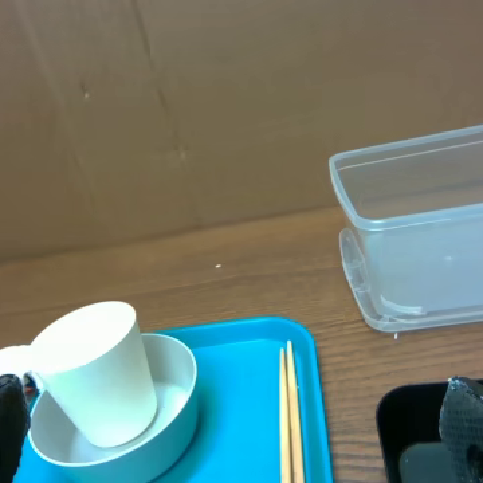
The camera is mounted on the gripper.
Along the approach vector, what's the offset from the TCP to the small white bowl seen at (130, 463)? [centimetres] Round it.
About 11 centimetres along the axis.
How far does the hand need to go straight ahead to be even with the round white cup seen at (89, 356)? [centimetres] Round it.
I'd say 15 centimetres.
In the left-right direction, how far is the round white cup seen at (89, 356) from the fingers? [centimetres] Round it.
9 centimetres left, roughly.
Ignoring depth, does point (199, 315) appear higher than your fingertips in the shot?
Yes.
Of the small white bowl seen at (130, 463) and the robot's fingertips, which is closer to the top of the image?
The robot's fingertips are nearer the top of the image than the small white bowl seen at (130, 463).
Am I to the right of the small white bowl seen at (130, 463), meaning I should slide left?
yes
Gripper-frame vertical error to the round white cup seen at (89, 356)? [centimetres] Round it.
Shift 12 centimetres down.
